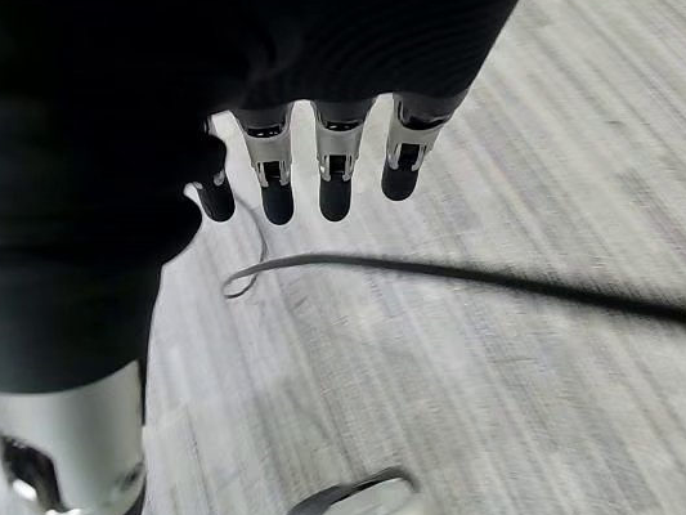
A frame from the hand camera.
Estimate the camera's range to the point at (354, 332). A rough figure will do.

roughly 0.61 m

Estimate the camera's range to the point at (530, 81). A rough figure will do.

roughly 0.71 m

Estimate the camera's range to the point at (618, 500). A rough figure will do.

roughly 0.53 m

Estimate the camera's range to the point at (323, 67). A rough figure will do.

roughly 0.09 m

